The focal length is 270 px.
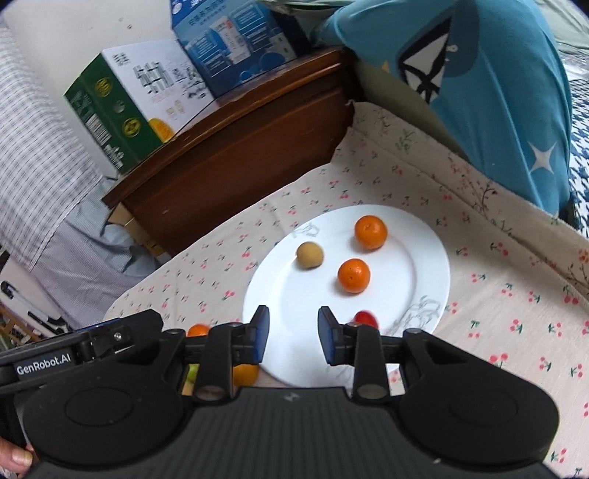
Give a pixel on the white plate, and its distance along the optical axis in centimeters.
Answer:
(431,258), 22.0 centimeters

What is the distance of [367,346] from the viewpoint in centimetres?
8.1

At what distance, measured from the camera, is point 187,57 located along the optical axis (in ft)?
1.69

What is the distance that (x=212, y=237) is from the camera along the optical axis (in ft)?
1.44

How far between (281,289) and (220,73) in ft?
1.77

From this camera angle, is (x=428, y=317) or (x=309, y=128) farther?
(x=309, y=128)

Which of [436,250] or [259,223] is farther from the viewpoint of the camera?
[259,223]

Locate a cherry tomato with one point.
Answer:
(365, 318)

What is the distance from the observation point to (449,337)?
6.94 inches

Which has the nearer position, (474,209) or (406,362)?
(406,362)

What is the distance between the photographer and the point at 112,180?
0.74 metres

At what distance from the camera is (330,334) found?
0.11 meters

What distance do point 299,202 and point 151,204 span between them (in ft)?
0.90

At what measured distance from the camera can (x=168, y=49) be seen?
17.27 inches

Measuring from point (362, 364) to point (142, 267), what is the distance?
0.76m

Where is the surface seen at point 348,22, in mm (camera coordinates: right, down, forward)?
(70, -274, 244)

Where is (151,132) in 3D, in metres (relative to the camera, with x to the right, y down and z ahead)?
(-0.217, -0.178, 0.359)

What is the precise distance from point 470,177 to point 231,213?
15.66 inches

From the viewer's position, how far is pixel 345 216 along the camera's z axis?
0.31 meters
